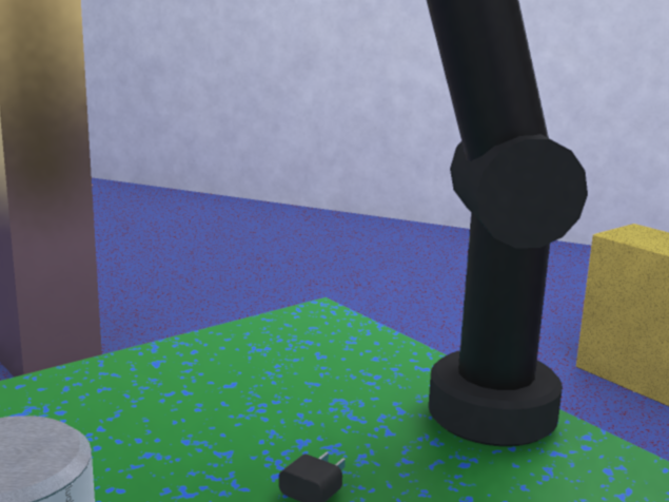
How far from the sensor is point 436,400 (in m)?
0.597

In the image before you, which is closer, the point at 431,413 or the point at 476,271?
the point at 476,271

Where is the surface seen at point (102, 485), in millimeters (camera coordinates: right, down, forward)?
(-144, 146, 519)

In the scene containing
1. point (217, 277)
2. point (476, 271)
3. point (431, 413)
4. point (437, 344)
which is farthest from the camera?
point (217, 277)

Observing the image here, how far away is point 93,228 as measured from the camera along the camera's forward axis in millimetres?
1975

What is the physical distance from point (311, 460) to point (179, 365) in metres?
0.201

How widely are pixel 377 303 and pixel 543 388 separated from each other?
1.997m

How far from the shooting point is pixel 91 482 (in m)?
0.335

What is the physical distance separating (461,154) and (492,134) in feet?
0.160

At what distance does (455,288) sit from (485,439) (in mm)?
2176

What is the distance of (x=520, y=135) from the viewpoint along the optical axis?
52.8cm

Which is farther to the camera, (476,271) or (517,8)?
(476,271)

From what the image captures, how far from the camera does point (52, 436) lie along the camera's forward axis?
34.0 cm

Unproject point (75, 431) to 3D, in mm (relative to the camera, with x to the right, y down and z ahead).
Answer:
(-107, 74, 344)

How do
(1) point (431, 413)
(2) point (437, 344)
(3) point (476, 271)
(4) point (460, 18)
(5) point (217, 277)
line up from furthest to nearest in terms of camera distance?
1. (5) point (217, 277)
2. (2) point (437, 344)
3. (1) point (431, 413)
4. (3) point (476, 271)
5. (4) point (460, 18)

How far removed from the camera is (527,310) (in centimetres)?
56.7

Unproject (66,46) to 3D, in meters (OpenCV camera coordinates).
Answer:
(-0.586, -0.446, 1.827)

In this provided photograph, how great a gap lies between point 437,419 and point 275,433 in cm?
11.6

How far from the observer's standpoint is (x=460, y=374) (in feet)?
1.976

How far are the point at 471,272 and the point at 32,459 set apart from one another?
336 millimetres

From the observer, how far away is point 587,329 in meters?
2.130

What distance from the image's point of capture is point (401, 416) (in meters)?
0.615
